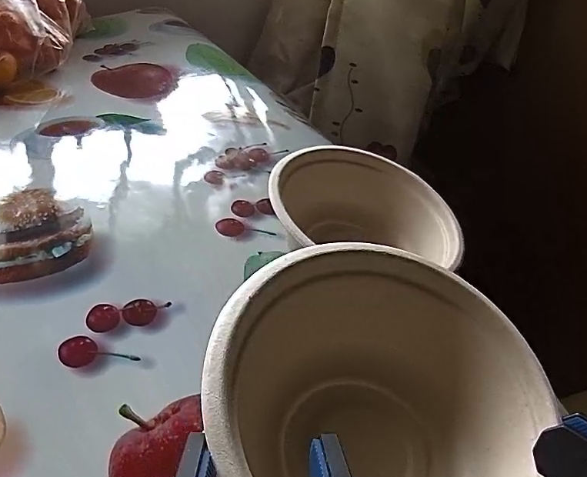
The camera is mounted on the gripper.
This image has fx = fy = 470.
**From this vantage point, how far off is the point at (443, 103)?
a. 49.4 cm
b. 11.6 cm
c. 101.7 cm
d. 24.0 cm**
c

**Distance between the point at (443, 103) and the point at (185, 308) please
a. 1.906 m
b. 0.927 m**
b

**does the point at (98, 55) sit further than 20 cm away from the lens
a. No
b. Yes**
b

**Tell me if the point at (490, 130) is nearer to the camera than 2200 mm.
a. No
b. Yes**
b

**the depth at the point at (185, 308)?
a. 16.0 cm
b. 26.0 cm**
b

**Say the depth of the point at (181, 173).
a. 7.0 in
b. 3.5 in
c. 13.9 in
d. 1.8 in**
c

